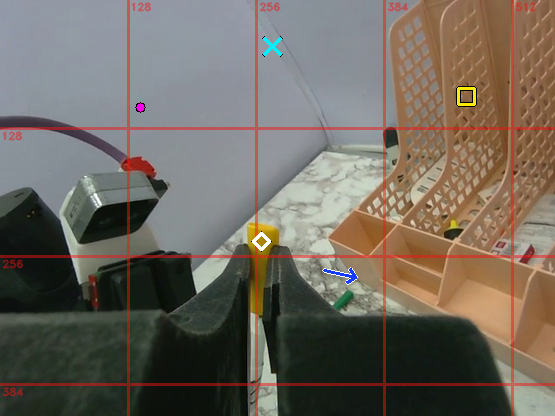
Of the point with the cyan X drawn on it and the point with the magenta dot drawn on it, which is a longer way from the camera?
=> The point with the cyan X drawn on it is further away.
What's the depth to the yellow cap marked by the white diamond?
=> It's 5.4 in away.
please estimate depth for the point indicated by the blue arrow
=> Approximately 20.5 in.
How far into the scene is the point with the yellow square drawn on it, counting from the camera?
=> I'd estimate 17.9 in.
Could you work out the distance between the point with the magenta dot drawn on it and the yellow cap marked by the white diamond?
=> It comes to 25.4 in.
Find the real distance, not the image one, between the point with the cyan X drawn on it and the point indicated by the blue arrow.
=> About 22.6 in, straight-line.
